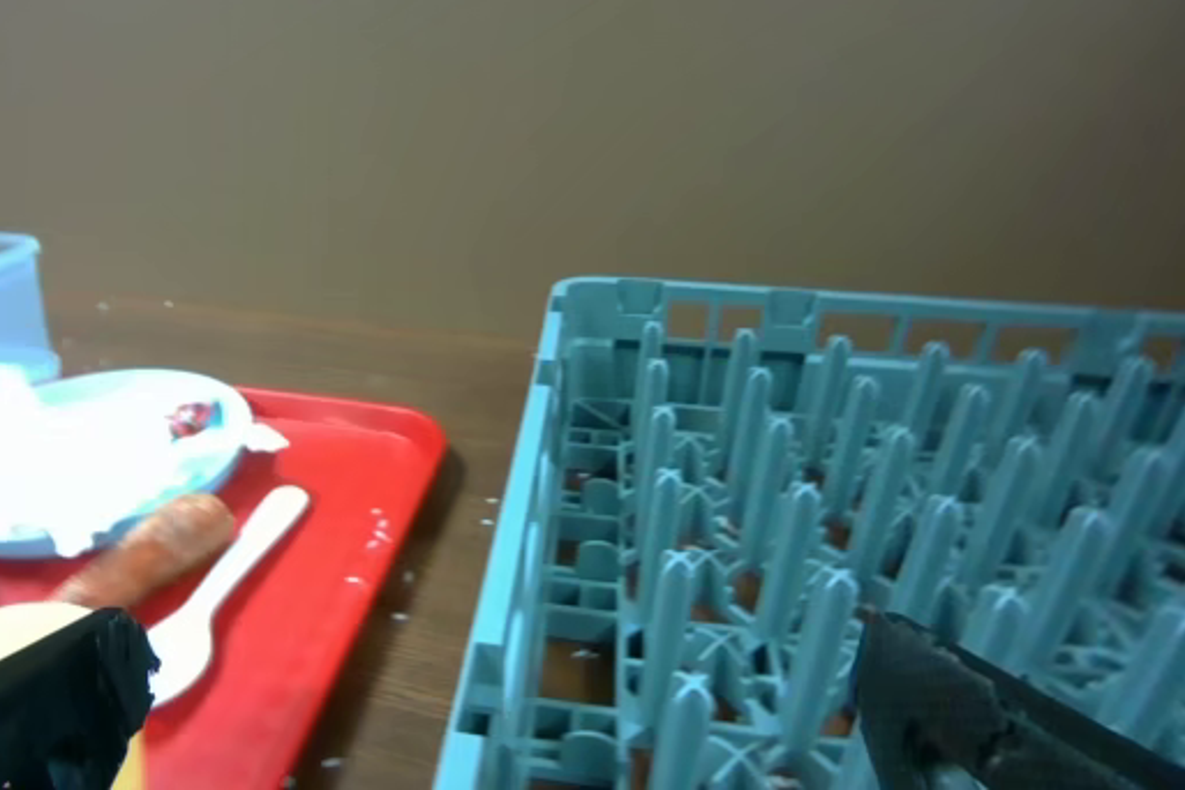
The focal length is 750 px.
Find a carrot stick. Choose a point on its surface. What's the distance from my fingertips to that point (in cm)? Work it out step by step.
Where the fingertips would meet: pixel (497, 647), depth ≈ 9.5 cm
Carrot stick: pixel (185, 532), depth ≈ 35.0 cm
Forward = object depth − fingertip depth = 35.0 − 9.5 = 25.5 cm
Right of the fingertips ≈ -14.7 cm
Down from the fingertips ≈ 4.1 cm
Distance = √(forward² + right² + down²) = √(25.5² + (-14.7)² + 4.1²) = 29.7 cm
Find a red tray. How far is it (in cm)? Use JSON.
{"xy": [225, 735], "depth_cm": 28.8}
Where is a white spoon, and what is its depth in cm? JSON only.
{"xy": [179, 638], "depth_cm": 31.7}
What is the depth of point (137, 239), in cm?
69.0
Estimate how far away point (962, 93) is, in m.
0.492
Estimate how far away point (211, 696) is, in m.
0.304
